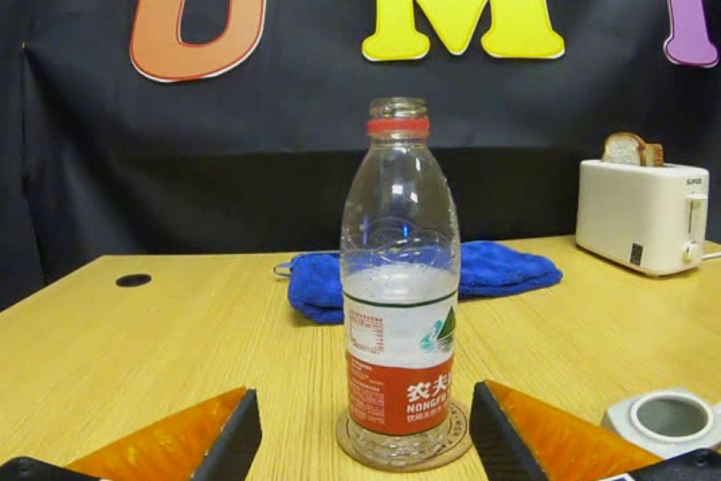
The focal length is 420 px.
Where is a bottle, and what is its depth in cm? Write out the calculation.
Location: (400, 251)
Endpoints: (341, 282), (458, 282)
Apparent size = 458 - 341 = 117 px
Real size: about 5.8 cm
Distance = focal length * real size / apparent size = 420 * 5.8 / 117 = 20.8 cm
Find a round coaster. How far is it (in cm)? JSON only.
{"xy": [454, 449], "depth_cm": 21.9}
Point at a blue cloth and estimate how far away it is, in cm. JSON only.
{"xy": [501, 272], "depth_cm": 50.1}
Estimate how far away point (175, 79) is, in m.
0.631
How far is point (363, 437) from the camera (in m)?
0.223
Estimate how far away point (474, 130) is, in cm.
67.1
